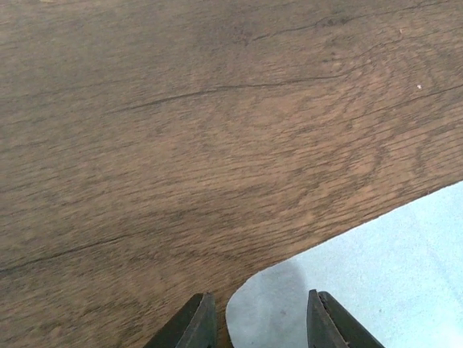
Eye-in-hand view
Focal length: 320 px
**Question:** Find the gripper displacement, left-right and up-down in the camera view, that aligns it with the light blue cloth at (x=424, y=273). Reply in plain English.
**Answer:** I'd say 5.7 centimetres to the right and 0.1 centimetres up.

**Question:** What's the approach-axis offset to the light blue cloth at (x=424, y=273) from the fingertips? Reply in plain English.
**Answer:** Around 1.7 centimetres to go.

